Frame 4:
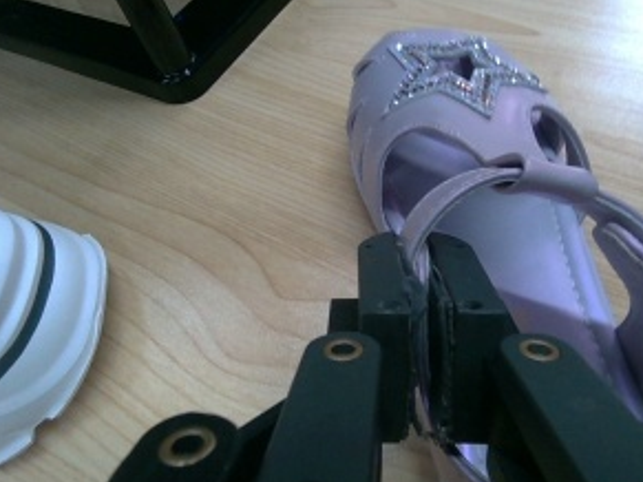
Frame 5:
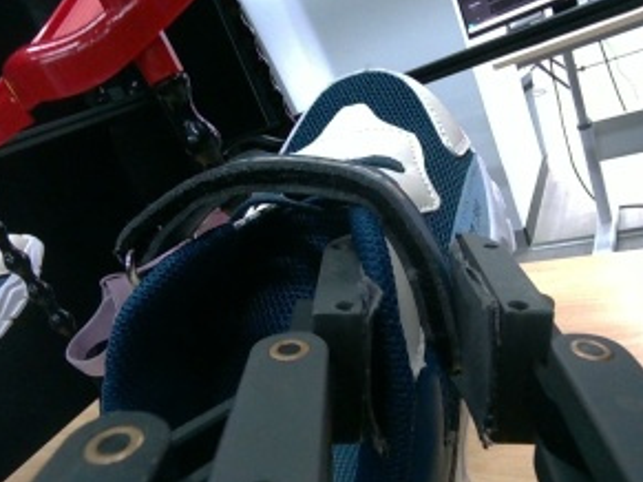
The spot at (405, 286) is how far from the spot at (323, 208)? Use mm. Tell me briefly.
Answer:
Looks like 33 mm.
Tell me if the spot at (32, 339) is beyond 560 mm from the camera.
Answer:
yep
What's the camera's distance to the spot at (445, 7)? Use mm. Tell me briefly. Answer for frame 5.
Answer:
Looks like 1524 mm.
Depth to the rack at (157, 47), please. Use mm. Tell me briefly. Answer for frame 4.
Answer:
Approximately 211 mm.
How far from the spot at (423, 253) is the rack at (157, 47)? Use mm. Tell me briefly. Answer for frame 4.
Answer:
About 169 mm.
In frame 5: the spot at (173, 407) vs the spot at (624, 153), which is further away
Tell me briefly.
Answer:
Farther: the spot at (624, 153)
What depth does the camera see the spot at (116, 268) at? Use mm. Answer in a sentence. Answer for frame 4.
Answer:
The camera is 184 mm from the spot at (116, 268).
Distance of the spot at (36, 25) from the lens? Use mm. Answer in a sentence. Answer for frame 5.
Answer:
The spot at (36, 25) sits about 1354 mm away.
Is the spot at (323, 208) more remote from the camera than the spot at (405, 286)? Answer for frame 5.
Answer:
yep
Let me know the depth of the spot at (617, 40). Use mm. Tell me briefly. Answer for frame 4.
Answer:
About 195 mm.
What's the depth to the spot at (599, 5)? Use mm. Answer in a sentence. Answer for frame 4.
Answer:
The depth is 210 mm.
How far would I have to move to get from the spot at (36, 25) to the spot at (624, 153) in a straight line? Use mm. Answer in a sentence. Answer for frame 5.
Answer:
My estimate is 1799 mm.
